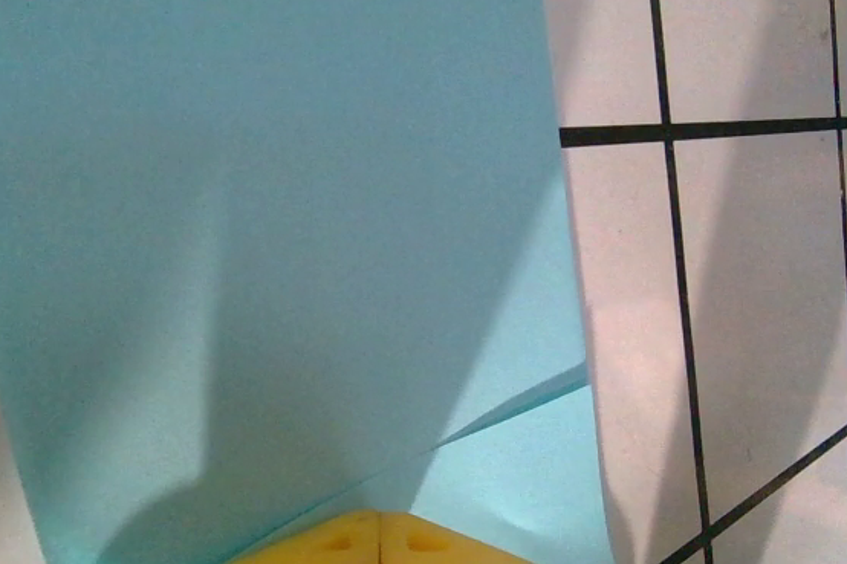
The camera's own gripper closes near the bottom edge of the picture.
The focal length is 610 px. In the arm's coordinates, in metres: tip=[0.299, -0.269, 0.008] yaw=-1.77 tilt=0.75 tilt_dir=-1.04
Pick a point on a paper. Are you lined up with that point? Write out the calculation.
Paper: pixel (251, 190)
Where the gripper would land if it went straight down: (364, 539)
Gap right in the picture ≈ -0.020 m
Gap up in the picture ≈ 0.052 m
Picture right, in the arm's axes = (cos(yaw), sin(yaw)) = (cos(-1.77), sin(-1.77)) = (-0.198, -0.980)
Picture up, in the arm's axes = (-sin(yaw), cos(yaw)) = (0.980, -0.198)
Move = gap right · picture right + gap up · picture up = -0.020 · (-0.198, -0.980) + 0.052 · (0.980, -0.198) = (0.055, 0.009) m
Goal = tip + move = (0.299, -0.269) + (0.055, 0.009) = (0.354, -0.260) m
Distance to move = √(0.055² + 0.009²) = 0.056 m
Lined up (within 0.02 m)? 0.056 ≥ 0.02, so no
